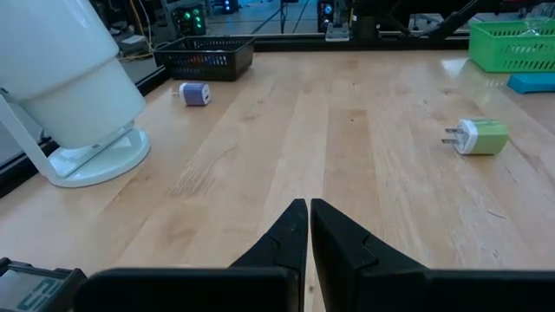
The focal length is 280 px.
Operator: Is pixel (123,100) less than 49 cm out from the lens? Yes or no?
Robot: Yes.
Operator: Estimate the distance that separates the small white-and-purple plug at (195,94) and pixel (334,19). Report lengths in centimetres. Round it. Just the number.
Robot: 42
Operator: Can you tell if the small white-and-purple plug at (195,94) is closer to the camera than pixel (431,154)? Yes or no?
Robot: No.
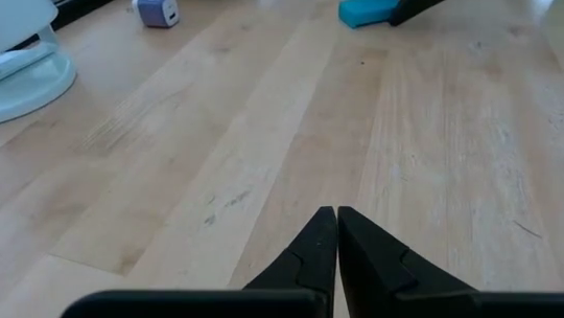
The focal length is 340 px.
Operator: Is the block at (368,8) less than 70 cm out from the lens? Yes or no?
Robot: Yes.
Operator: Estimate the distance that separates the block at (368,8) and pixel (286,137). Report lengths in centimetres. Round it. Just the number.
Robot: 19
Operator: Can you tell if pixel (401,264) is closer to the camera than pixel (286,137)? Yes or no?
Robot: Yes.
